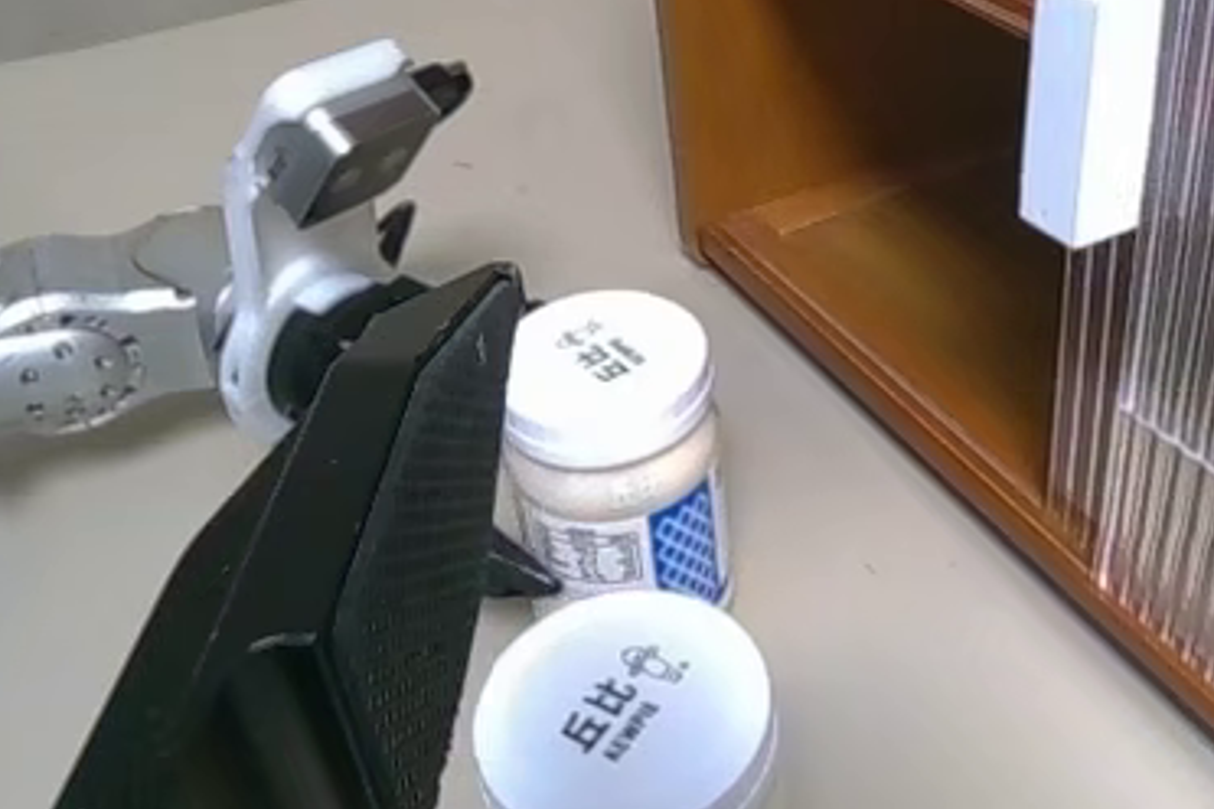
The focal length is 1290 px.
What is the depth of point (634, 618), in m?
0.230
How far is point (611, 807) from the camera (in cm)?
19.9
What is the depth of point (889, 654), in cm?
31.7
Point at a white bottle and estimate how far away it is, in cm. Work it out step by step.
Position in the image: (628, 709)
Edge pixels: (487, 805), (775, 717)
Span in pixels = √((775 - 487)² + (805 - 717)²) = 301 px
Real span ≈ 4.7 cm
Depth = focal length · real span / span in pixels = 1290 · 4.7 / 301 = 20.1 cm
